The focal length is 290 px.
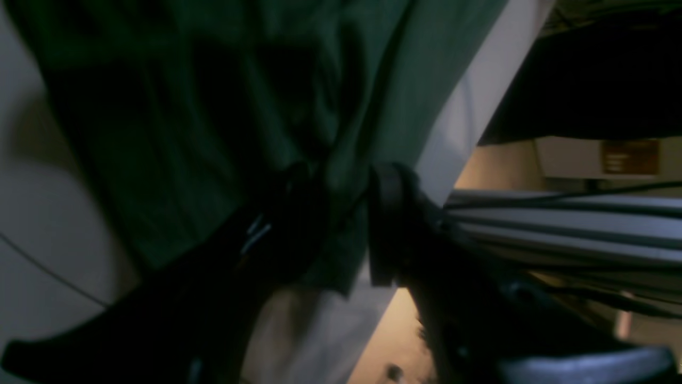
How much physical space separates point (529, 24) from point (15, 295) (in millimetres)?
452

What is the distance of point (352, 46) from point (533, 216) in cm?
23.6

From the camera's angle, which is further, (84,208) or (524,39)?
(524,39)

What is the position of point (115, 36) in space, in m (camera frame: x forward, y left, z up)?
(0.092, 0.075, 0.051)

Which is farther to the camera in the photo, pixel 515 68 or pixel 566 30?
pixel 566 30

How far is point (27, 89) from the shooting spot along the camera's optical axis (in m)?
0.082

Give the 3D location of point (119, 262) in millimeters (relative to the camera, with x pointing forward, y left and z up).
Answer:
(102, 81, -24)

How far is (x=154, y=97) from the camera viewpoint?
0.102 metres

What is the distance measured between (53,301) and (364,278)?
0.466 feet

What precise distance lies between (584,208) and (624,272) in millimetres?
59

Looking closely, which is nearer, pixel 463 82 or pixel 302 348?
pixel 302 348

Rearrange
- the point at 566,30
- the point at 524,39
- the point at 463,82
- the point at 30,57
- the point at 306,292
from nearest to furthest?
the point at 30,57, the point at 306,292, the point at 463,82, the point at 524,39, the point at 566,30

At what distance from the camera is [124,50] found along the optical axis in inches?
3.72

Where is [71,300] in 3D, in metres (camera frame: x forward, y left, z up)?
(0.095, 0.092, -0.035)

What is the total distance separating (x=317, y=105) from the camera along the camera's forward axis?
13.7cm

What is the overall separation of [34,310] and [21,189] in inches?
1.52

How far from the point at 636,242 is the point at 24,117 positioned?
13.68 inches

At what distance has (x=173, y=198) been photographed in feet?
0.351

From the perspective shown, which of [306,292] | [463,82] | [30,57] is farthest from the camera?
[463,82]

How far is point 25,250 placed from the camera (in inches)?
3.39

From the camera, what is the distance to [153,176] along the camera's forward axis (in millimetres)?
103

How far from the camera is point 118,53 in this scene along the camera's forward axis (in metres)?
0.093

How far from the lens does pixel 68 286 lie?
94 mm
